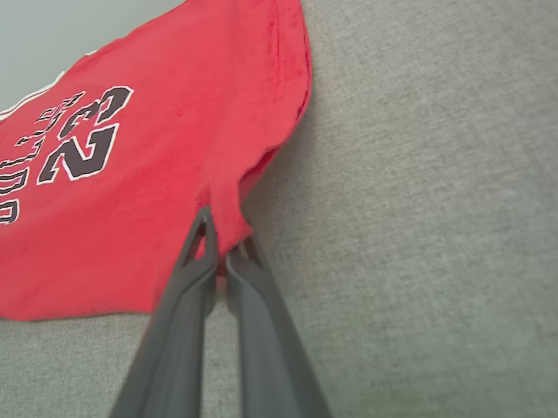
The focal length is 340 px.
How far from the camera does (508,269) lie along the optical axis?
0.352 ft

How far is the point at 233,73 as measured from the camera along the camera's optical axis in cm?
19.0

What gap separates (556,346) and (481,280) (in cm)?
2.3

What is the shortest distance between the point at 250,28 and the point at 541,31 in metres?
0.142

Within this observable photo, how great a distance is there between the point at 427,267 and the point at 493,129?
0.056 metres

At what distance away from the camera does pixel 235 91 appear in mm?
177

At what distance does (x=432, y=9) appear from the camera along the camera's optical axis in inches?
6.70

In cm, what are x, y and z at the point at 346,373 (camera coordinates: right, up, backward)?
(2.0, -5.0, -10.8)

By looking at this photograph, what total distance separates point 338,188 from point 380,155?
0.80 inches

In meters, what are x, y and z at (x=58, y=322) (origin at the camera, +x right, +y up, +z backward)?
(-0.112, -0.059, -0.159)

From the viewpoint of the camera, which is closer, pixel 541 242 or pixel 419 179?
pixel 541 242

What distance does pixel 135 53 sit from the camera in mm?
287

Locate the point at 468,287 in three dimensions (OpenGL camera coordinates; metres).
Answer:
(0.055, -0.023, -0.108)

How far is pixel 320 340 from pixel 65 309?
12.8 cm

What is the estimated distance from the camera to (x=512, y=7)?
0.153 meters

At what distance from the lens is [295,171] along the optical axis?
14.8 cm

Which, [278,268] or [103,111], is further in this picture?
[103,111]

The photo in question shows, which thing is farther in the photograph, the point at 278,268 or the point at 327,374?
the point at 278,268

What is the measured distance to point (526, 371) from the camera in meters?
0.095

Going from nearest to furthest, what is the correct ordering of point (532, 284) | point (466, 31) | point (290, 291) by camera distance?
point (532, 284) → point (290, 291) → point (466, 31)

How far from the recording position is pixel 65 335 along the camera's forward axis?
15.3cm

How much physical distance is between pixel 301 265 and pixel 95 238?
0.381 feet

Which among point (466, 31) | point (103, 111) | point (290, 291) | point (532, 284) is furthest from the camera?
point (103, 111)
